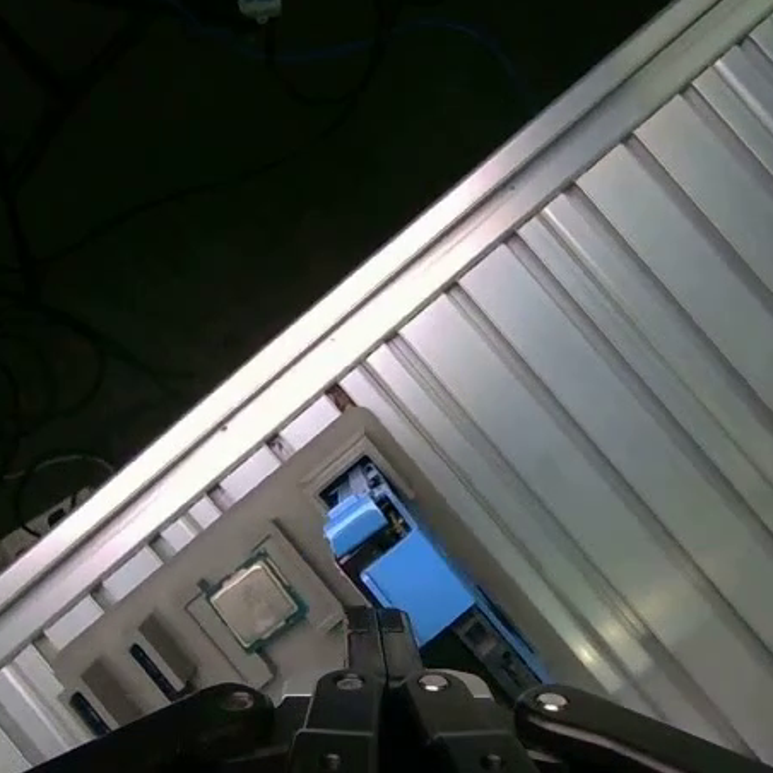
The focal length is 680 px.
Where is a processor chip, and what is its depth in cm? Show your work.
Position in the image: (252, 601)
Opposite edges: (233, 573), (277, 632)
Apparent span = sqrt((277 - 233)^2 + (632 - 573)^2) = 74 px
Real span ≈ 3.6 cm
Depth = focal length * real span / apparent span = 680 * 3.6 / 74 = 33.1 cm
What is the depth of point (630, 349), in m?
0.34
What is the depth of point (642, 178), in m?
0.34
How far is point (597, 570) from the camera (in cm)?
34.2
